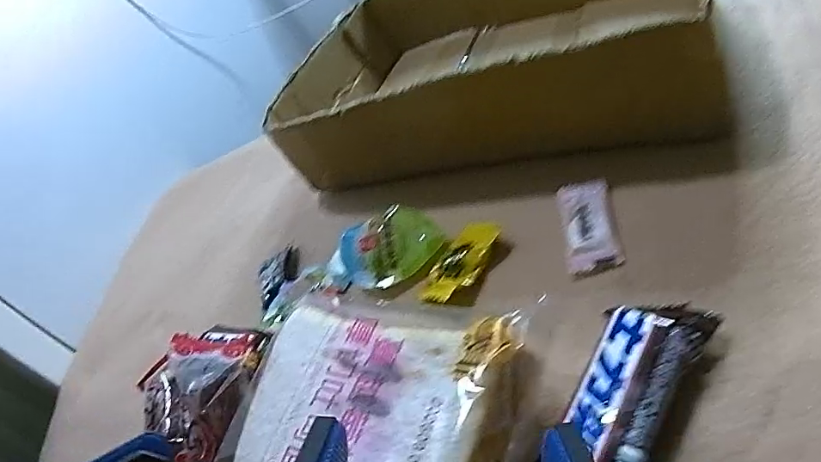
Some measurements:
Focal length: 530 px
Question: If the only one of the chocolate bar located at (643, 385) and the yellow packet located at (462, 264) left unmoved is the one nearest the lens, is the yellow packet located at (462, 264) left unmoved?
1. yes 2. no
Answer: 2

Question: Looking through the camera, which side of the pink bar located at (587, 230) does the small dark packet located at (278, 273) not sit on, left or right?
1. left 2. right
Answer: 2

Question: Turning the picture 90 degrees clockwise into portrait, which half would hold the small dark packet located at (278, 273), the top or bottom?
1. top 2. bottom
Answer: 1

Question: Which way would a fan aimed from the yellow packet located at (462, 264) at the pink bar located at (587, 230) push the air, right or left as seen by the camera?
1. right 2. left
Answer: 1

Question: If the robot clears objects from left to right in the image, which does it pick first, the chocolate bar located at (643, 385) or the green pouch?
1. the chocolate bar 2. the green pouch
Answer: 2

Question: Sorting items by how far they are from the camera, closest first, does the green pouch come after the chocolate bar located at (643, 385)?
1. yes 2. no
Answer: 1

